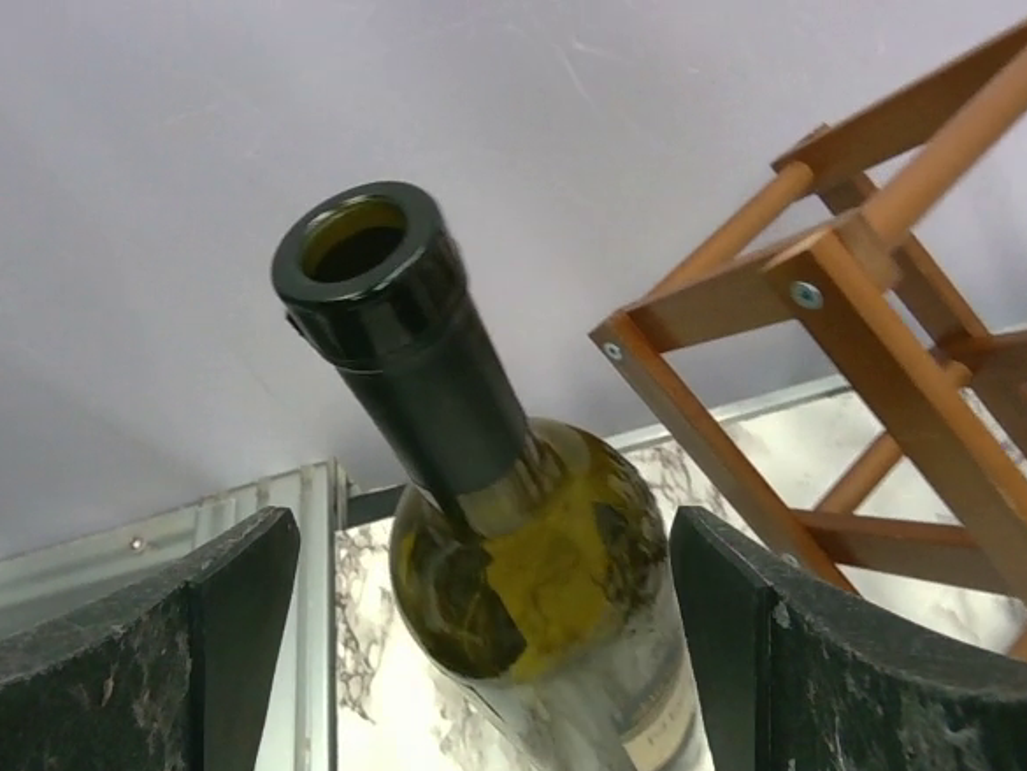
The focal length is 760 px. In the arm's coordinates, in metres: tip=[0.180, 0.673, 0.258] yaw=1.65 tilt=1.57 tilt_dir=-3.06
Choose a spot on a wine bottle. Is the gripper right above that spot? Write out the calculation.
Wine bottle: at (532, 583)
Spot straight below the gripper: (524, 602)
Error right in the picture ≈ 0.003 m
Error up in the picture ≈ 0.004 m
Picture right, in the arm's axes = (cos(yaw), sin(yaw)) = (cos(1.65), sin(1.65)) = (-0.079, 0.997)
Picture up, in the arm's axes = (-sin(yaw), cos(yaw)) = (-0.997, -0.079)
Move = error right · picture right + error up · picture up = 0.003 · (-0.079, 0.997) + 0.004 · (-0.997, -0.079) = (-0.004, 0.003) m
Goal = tip + move = (0.180, 0.673) + (-0.004, 0.003) = (0.176, 0.676) m
Distance to move = √((-0.004)² + 0.003²) = 0.005 m
Lined up (within 0.02 m)? 0.005 < 0.02, so yes
